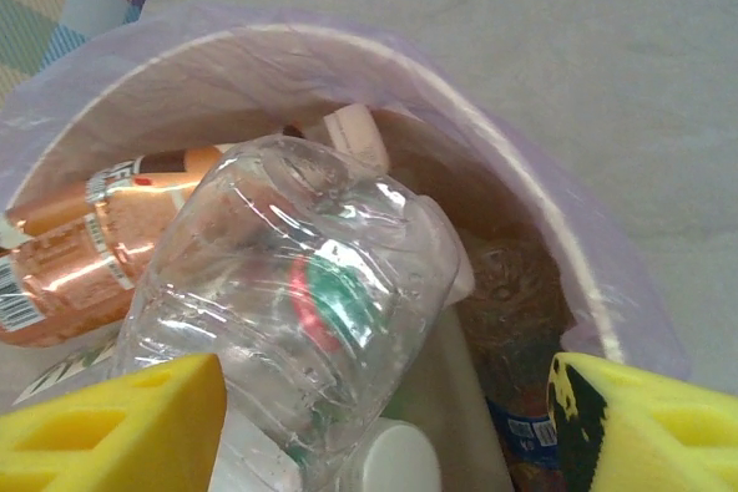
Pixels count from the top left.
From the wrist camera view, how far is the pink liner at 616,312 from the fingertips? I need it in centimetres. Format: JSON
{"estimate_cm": 4.9}
